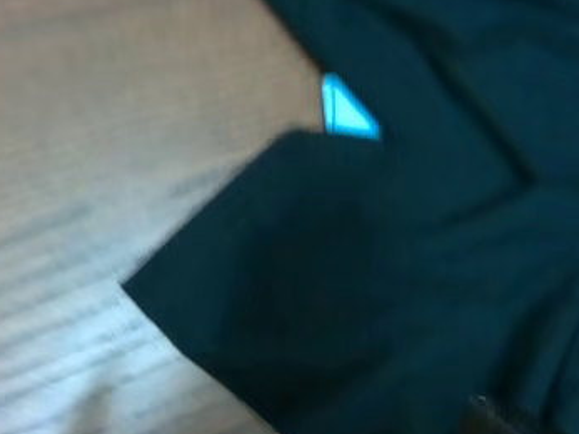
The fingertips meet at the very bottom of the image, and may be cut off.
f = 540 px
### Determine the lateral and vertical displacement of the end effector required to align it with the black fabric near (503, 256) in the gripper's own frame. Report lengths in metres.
The alignment correction needed for the black fabric near (503, 256) in the gripper's own frame is 0.108 m to the right and 0.024 m down.

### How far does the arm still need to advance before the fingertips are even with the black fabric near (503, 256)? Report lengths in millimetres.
107 mm along the approach axis.

